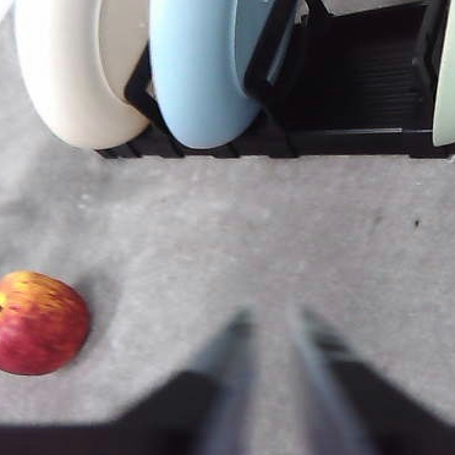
To approach the red apple, should a gripper at the image's centre head right or left in the picture? Left
Should a planner that only sees the right half of the picture be able to grasp the red apple? No
